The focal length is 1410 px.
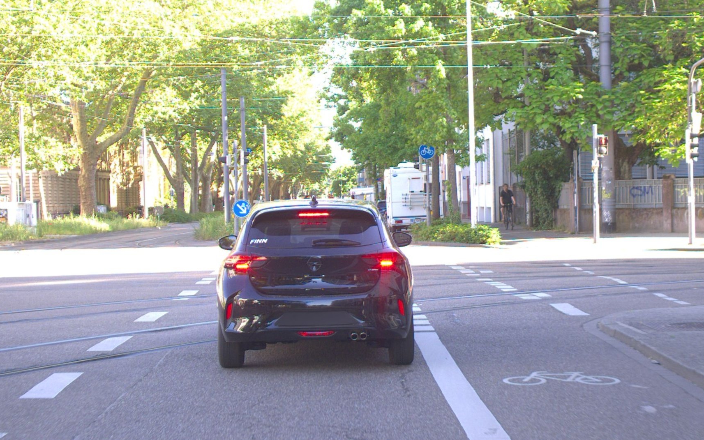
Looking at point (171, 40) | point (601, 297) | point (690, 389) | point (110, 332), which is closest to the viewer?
point (690, 389)

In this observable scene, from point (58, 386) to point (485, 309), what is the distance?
7909mm

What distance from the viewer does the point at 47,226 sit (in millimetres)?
64559

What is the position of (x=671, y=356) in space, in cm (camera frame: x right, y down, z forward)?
(280, 119, 1236)

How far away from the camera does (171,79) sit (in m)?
75.5

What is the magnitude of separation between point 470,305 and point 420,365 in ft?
22.5

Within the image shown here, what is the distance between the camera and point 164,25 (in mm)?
75758

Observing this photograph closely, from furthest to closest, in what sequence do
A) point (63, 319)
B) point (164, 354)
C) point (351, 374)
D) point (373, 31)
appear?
point (373, 31) → point (63, 319) → point (164, 354) → point (351, 374)

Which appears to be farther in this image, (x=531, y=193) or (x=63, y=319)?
(x=531, y=193)

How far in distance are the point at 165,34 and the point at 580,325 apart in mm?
63887

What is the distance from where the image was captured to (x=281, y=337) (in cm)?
1120

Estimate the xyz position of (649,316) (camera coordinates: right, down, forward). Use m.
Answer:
(3.35, 1.08, 15.87)

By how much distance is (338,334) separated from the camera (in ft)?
36.8

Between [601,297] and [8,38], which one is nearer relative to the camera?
[601,297]

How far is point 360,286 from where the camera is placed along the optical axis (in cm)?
1133

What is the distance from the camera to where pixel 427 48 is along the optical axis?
150 ft

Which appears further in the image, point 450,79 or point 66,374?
point 450,79

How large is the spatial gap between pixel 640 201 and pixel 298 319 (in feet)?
121

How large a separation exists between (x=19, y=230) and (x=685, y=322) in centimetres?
4543

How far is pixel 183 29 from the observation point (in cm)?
7460

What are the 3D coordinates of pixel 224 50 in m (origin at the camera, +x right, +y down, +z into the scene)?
(-7.22, -9.52, 79.66)

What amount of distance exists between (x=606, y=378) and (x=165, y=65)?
69.5 meters

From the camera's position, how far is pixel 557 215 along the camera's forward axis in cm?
5253
